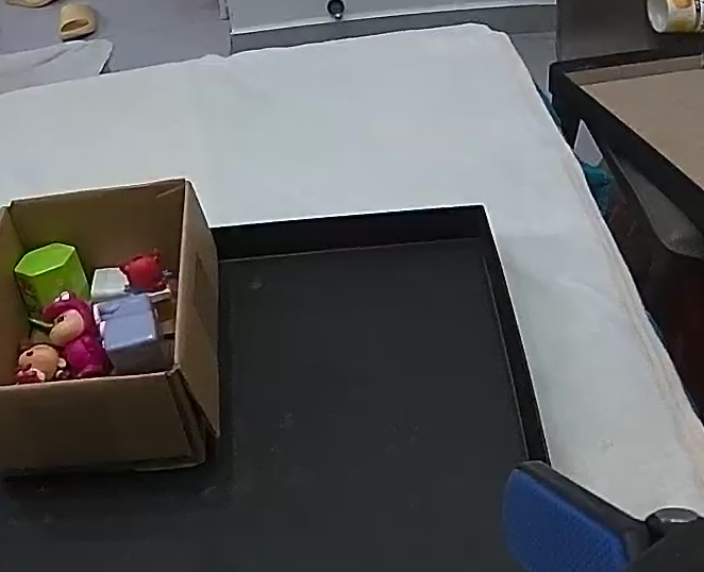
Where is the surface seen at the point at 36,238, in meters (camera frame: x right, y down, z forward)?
(-0.244, -0.037, 0.583)

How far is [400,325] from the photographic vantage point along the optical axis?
0.570 m

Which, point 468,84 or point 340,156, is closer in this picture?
point 340,156

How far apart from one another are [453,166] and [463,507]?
35.0 cm

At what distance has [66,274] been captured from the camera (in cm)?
55.6

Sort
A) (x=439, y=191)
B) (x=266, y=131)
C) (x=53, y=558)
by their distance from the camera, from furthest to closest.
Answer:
(x=266, y=131), (x=439, y=191), (x=53, y=558)

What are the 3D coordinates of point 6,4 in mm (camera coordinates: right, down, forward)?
(-1063, -891, 2209)

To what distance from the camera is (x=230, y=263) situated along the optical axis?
0.629 m

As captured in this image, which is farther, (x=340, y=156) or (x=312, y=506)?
(x=340, y=156)

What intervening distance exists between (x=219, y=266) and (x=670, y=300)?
16.10 inches

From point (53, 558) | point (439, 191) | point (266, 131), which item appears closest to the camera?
point (53, 558)

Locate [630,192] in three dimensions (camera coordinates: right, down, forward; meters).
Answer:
(0.262, -0.086, 0.710)

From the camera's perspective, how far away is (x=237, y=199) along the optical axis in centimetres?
70.4

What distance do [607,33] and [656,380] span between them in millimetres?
576

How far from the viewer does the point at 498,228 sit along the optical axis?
643mm

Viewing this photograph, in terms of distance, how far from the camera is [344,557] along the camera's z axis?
440 millimetres

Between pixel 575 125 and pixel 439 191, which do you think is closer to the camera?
pixel 439 191

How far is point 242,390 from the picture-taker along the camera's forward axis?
0.535 meters

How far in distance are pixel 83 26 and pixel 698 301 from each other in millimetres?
1777

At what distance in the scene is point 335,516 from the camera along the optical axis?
1.513 feet

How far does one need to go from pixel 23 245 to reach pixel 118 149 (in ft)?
0.740

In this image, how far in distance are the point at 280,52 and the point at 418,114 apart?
0.213 m

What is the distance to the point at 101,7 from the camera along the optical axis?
6.935 ft
